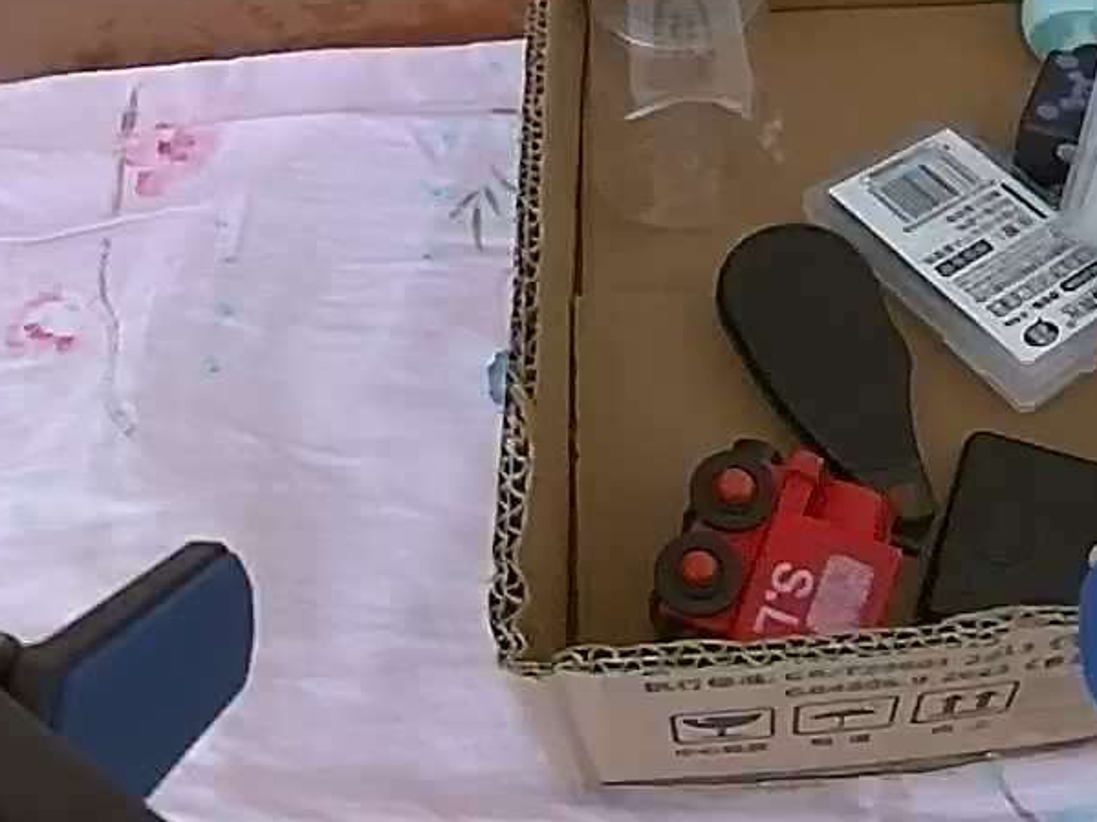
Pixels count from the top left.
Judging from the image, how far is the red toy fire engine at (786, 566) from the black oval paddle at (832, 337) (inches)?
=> My estimate is 2.7 inches.
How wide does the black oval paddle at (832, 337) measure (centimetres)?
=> 3.7 centimetres, roughly.
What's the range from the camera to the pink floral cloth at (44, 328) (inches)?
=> Depth: 15.0 inches.
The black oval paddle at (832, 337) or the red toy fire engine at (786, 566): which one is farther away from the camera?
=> It would be the black oval paddle.
